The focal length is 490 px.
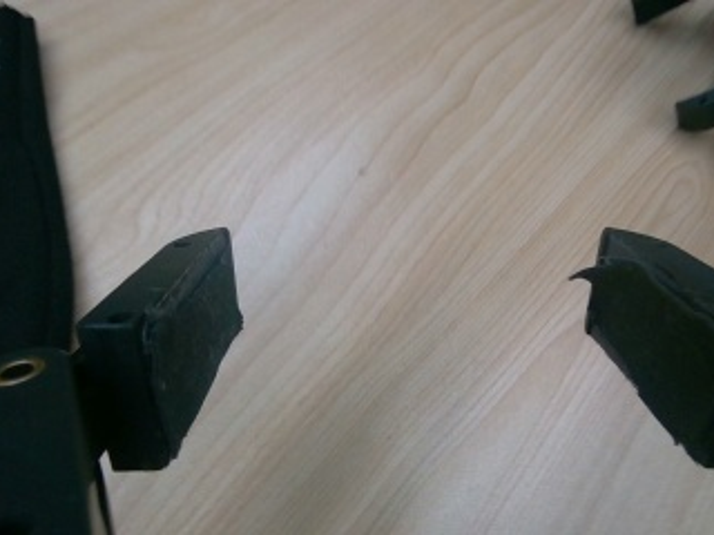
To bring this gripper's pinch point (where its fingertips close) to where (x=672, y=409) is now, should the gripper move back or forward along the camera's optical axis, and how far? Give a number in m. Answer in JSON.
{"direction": "back", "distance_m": 0.034}

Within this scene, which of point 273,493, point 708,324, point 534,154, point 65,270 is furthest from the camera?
point 534,154

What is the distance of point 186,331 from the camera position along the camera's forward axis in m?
0.083

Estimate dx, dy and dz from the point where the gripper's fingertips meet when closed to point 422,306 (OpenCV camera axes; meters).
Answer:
(0.011, 0.013, 0.080)

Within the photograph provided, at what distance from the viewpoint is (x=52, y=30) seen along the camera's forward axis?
0.234 metres

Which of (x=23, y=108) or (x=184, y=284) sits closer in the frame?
(x=184, y=284)

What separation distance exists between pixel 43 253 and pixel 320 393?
112 millimetres

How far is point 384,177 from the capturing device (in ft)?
0.708

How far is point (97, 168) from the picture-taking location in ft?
0.672

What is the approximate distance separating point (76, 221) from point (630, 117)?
27.0 cm

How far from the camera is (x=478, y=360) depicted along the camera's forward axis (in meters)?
0.184

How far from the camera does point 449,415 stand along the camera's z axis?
0.174 metres

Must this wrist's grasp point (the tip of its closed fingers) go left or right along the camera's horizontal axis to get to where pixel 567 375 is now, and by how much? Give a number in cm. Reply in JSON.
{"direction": "right", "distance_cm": 6.7}

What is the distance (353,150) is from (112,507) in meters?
0.162

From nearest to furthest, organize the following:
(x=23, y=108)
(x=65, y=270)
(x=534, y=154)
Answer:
1. (x=65, y=270)
2. (x=23, y=108)
3. (x=534, y=154)

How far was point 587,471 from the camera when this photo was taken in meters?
0.170

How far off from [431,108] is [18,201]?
7.05 inches

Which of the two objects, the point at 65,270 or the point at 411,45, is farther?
the point at 411,45

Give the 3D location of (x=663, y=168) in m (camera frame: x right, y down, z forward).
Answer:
(0.156, -0.051, 0.238)

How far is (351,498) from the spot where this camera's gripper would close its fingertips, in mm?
91

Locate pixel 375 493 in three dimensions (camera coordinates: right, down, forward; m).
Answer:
(0.006, 0.076, 0.161)

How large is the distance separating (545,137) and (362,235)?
112mm

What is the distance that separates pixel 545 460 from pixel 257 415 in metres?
0.103

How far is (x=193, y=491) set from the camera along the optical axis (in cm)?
15.7

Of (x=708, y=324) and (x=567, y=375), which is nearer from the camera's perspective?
(x=708, y=324)

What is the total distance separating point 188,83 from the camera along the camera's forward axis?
0.229 metres

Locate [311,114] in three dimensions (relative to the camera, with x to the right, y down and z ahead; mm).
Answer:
(-21, -72, 228)
